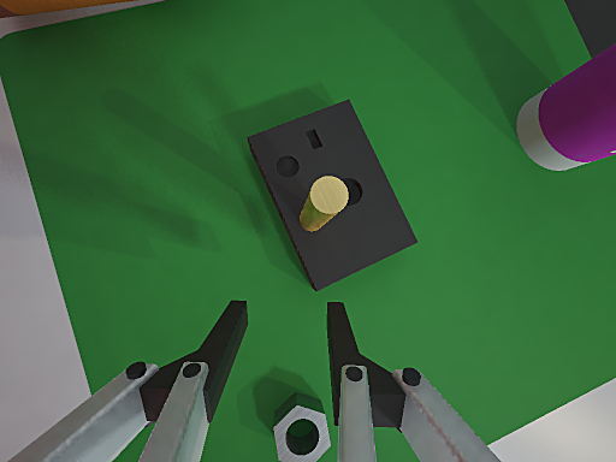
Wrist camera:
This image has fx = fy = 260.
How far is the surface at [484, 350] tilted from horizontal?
0 deg
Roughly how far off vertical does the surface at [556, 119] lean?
0 deg
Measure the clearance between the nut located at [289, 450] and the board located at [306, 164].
6 cm
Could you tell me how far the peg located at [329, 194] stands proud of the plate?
5 cm
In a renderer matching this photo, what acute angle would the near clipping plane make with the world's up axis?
81 deg
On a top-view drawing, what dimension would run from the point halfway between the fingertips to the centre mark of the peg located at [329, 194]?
5 cm
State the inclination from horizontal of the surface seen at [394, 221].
0 deg
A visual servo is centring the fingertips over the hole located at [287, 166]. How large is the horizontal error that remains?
7 cm
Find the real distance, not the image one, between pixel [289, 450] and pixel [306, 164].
14 cm
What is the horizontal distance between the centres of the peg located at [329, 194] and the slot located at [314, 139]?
4 cm
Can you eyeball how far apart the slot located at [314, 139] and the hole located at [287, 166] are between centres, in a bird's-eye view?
2 cm
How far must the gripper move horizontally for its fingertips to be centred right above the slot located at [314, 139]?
9 cm
